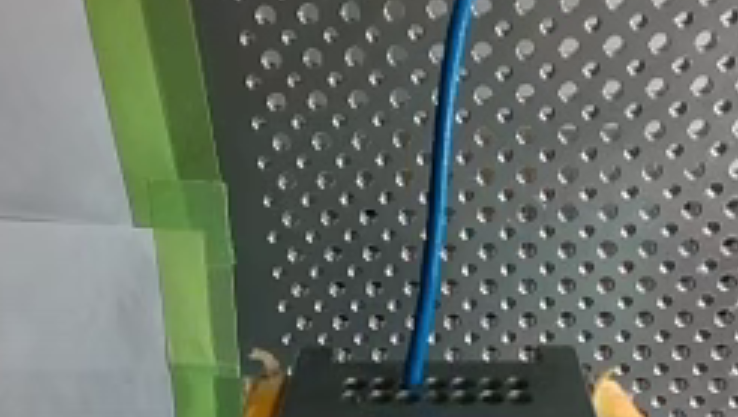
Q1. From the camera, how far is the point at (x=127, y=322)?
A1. 50.4cm from the camera.

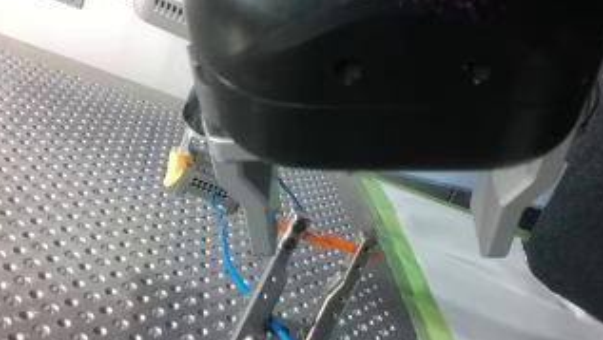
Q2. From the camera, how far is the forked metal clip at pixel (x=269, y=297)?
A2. 18.7cm from the camera.

